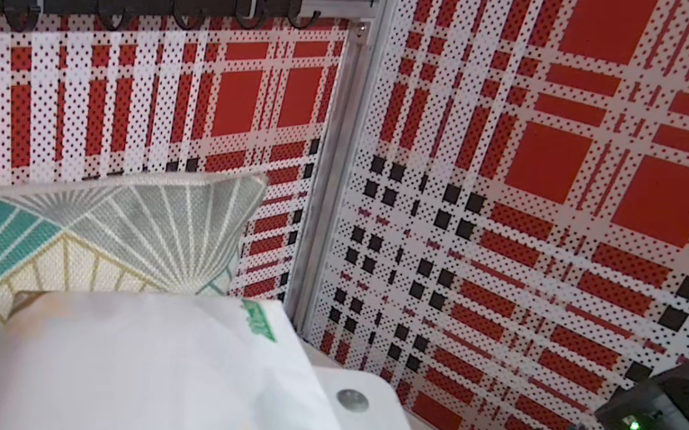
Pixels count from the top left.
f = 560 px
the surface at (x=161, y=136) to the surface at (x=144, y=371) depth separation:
49.2cm.
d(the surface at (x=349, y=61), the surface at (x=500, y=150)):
21.8cm.
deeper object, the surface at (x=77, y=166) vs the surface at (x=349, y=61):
The surface at (x=349, y=61).
